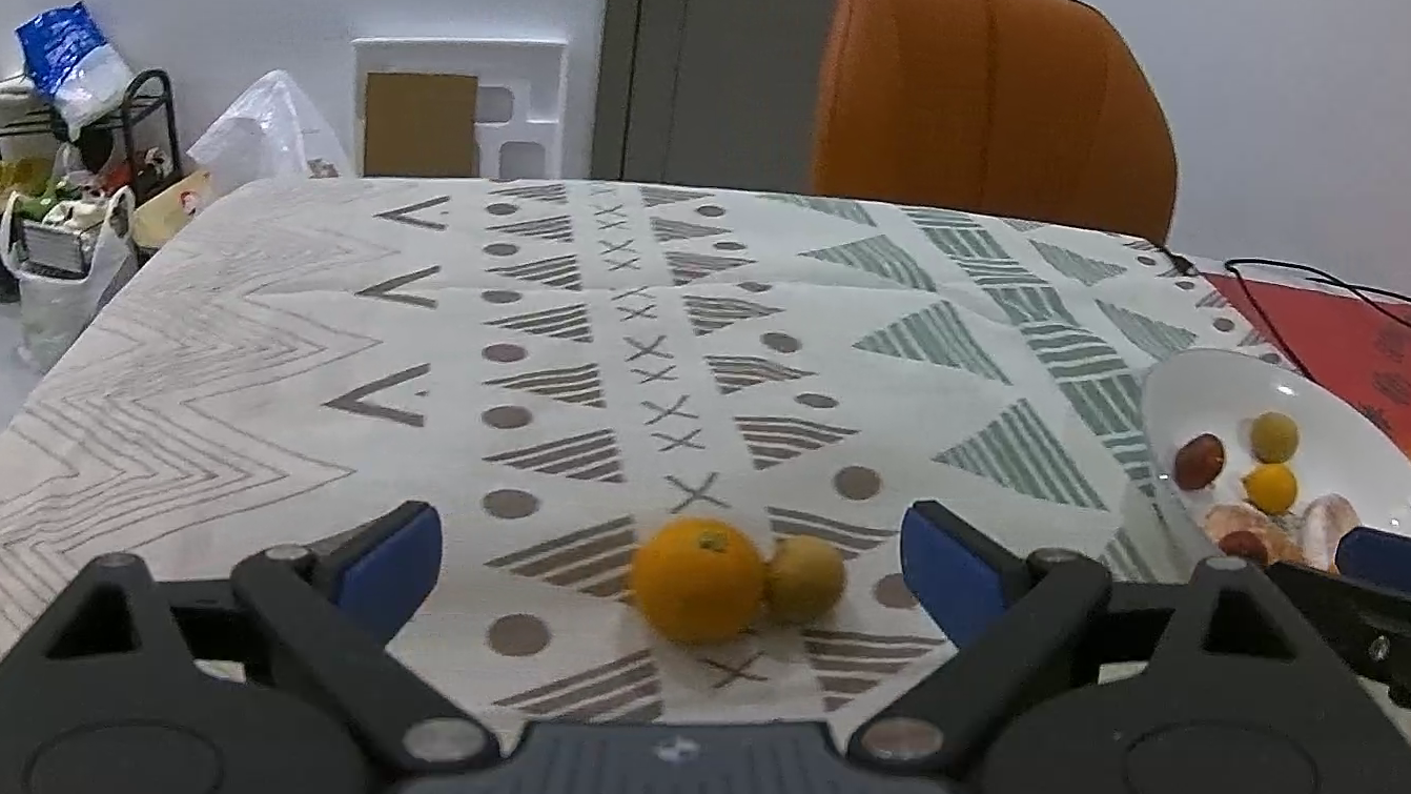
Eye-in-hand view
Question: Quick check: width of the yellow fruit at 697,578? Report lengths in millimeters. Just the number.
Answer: 40

